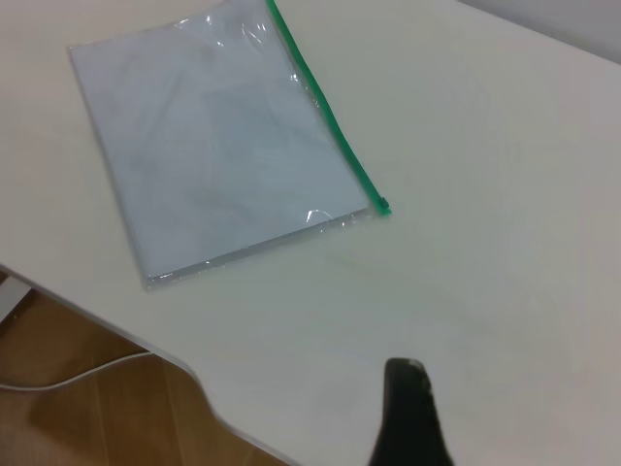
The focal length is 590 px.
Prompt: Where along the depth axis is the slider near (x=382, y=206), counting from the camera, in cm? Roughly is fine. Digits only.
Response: 56

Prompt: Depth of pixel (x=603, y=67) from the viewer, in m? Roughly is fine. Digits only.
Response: 0.69

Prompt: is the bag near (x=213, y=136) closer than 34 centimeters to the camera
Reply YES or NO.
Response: NO

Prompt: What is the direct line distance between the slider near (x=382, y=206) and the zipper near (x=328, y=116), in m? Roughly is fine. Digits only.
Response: 0.12

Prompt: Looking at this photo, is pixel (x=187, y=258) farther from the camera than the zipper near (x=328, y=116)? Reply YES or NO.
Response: NO

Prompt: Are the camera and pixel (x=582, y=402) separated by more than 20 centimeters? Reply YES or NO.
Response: YES

